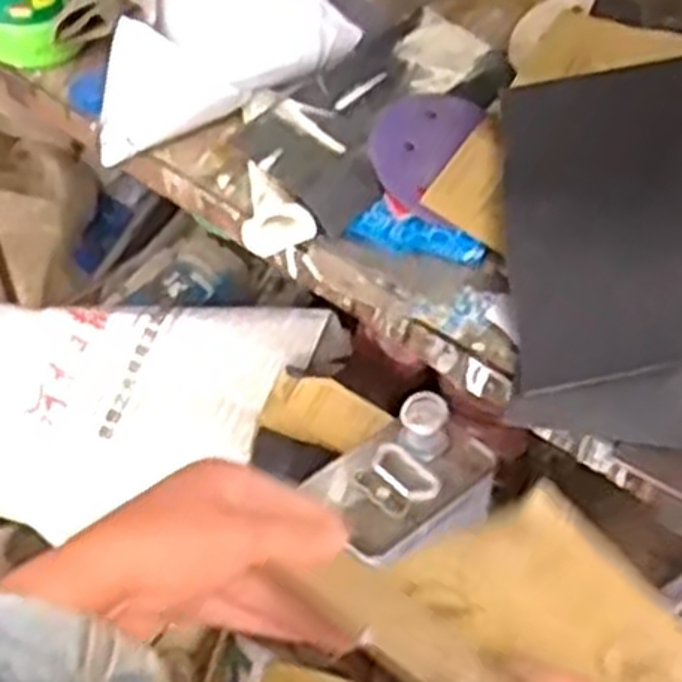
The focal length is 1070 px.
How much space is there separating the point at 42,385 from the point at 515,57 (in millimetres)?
572

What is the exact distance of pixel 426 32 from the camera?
820 mm

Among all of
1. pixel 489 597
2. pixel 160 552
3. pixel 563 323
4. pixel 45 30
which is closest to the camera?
pixel 160 552

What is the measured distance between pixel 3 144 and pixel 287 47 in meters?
0.797

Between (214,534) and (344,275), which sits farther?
(344,275)

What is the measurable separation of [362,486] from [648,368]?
16.51 inches

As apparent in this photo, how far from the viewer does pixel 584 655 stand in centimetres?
53.2

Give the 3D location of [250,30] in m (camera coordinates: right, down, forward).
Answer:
(-0.064, -0.223, 0.780)

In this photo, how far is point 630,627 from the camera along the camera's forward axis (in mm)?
547

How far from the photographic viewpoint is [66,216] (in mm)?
1453

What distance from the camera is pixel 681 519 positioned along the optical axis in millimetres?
614

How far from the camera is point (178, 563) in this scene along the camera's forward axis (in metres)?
0.436

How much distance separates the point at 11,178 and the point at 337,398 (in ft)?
1.943

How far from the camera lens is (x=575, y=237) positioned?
0.668 meters

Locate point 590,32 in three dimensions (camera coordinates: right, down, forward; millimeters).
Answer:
(191, -237, 810)

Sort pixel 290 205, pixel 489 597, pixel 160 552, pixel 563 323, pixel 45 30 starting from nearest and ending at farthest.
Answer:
pixel 160 552 < pixel 489 597 < pixel 563 323 < pixel 290 205 < pixel 45 30

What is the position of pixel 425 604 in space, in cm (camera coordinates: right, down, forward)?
(4.2, 13.3, 53.5)

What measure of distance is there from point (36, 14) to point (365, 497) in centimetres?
49.1

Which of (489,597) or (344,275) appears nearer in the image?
(489,597)

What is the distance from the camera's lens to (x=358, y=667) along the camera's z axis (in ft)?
4.968

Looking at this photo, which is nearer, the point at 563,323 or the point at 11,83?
the point at 563,323

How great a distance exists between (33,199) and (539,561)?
1.038 meters

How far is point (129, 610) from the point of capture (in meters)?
0.426
